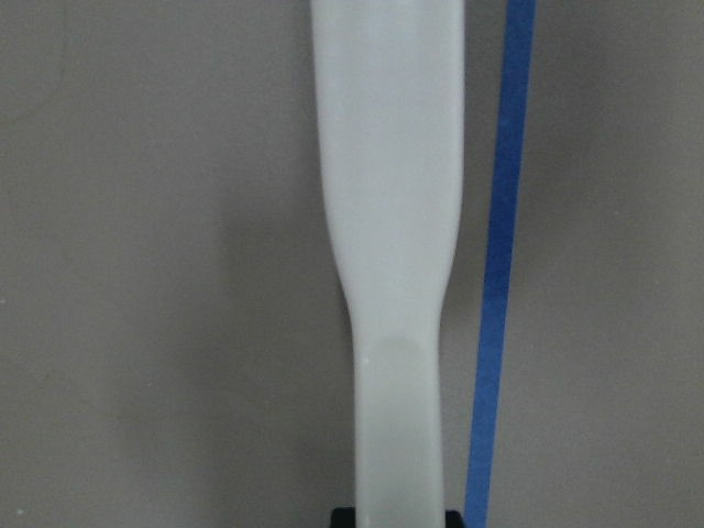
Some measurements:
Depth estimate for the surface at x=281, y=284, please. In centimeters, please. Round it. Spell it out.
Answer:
Twenty-one centimetres
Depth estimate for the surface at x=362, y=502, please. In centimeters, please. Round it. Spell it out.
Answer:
Fourteen centimetres
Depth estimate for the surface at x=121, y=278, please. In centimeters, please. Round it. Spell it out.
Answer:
Twenty-one centimetres
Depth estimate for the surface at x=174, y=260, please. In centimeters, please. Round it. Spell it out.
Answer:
Twenty-one centimetres
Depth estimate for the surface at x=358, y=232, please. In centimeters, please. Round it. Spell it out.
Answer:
Fourteen centimetres
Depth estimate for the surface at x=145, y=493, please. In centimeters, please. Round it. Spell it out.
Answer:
Twenty-three centimetres
